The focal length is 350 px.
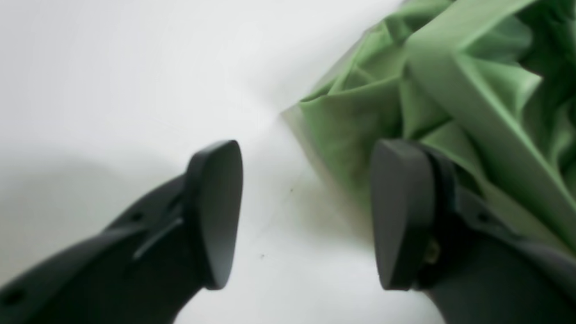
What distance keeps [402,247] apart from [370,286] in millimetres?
132

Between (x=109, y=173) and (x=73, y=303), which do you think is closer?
(x=73, y=303)

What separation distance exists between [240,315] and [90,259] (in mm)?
135

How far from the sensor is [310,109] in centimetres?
21.1

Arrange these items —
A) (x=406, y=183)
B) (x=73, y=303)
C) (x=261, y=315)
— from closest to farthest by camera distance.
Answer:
1. (x=73, y=303)
2. (x=406, y=183)
3. (x=261, y=315)

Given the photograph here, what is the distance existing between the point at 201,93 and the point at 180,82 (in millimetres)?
13

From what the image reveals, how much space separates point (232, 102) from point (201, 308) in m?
0.115

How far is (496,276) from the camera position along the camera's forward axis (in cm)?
6.5

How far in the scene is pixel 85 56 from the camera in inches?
7.87

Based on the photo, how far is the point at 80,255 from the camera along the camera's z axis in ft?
0.218

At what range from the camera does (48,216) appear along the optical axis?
178 millimetres

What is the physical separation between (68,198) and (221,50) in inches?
4.52

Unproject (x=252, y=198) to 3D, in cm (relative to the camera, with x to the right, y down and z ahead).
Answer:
(-2.0, 2.1, 19.9)

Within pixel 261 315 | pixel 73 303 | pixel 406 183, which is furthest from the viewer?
pixel 261 315

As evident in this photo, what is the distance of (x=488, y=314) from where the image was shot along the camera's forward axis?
2.66 inches

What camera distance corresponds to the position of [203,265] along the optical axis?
0.091m

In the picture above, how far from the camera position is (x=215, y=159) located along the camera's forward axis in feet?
0.322

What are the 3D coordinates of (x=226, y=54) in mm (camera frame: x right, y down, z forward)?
(-36, -64, 216)

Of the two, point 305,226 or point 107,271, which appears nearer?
point 107,271

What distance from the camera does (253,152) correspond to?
0.206 metres

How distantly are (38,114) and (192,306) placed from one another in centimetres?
12.5

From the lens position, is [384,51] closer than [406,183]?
No

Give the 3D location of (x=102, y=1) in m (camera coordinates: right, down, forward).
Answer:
(-0.103, -0.089, 0.209)
